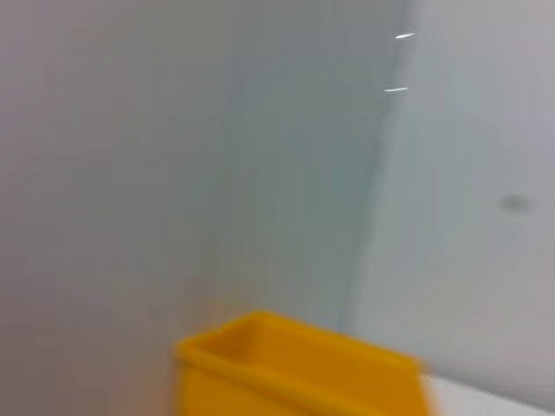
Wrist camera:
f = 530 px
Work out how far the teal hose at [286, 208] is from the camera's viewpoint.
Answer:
No teal hose in view, so I can't say.
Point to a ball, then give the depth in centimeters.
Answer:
I can't answer that: there isn't a ball in the photo.
